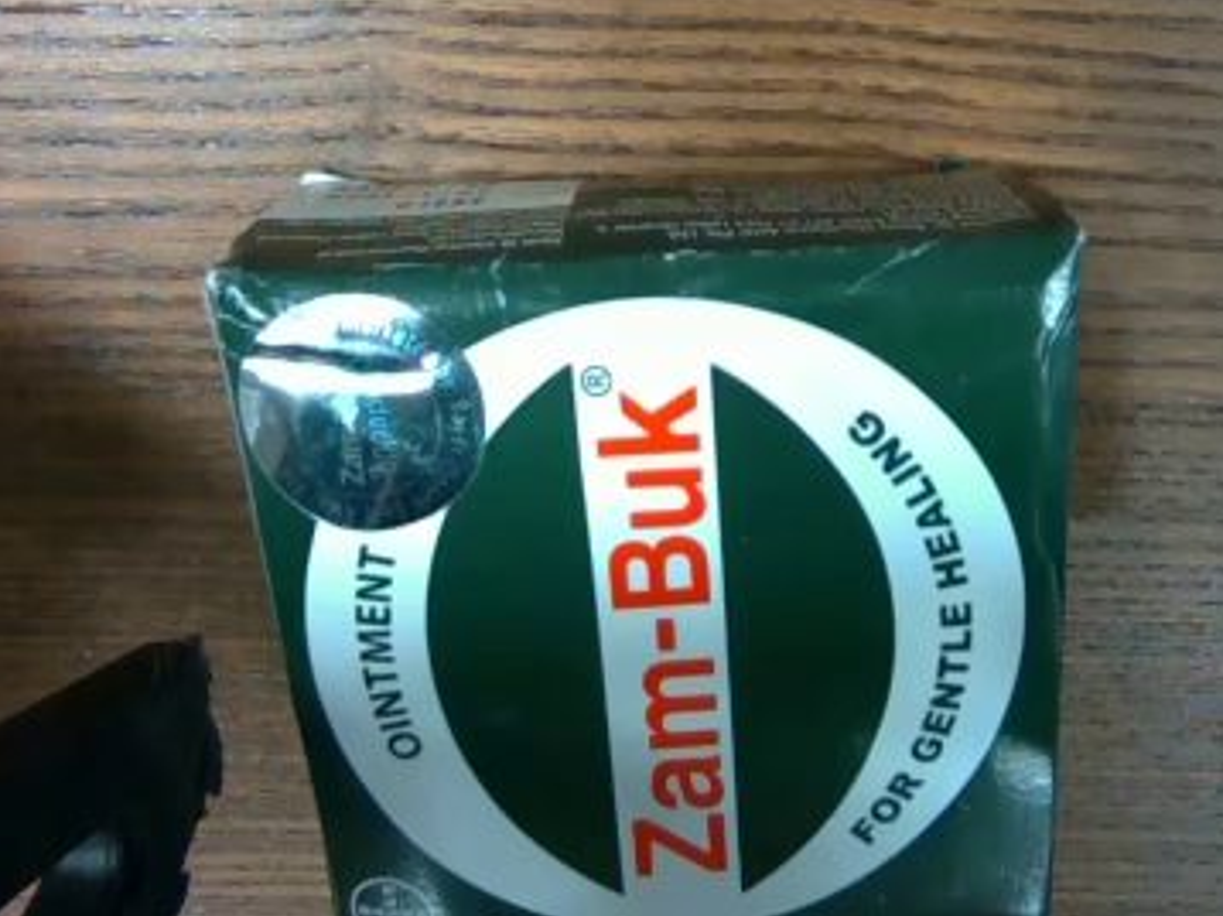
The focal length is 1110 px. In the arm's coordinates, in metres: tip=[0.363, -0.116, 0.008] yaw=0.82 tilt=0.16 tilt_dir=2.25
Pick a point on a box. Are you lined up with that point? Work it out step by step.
Box: pixel (657, 418)
Where the gripper would land: (744, 700)
Offset right in the picture ≈ -0.006 m
Offset up in the picture ≈ 0.029 m
Picture right, in the arm's axes = (cos(yaw), sin(yaw)) = (cos(0.82), sin(0.82)) = (0.682, 0.731)
Picture up, in the arm's axes = (-sin(yaw), cos(yaw)) = (-0.731, 0.682)
Move = offset right × picture right + offset up × picture up = -0.006 × (0.682, 0.731) + 0.029 × (-0.731, 0.682) = (-0.025, 0.015) m
Goal = tip + move = (0.363, -0.116) + (-0.025, 0.015) = (0.338, -0.101) m
Length of the move = √((-0.025)² + 0.015²) = 0.029 m
Lined up (within 0.02 m)? 0.029 ≥ 0.02, so no
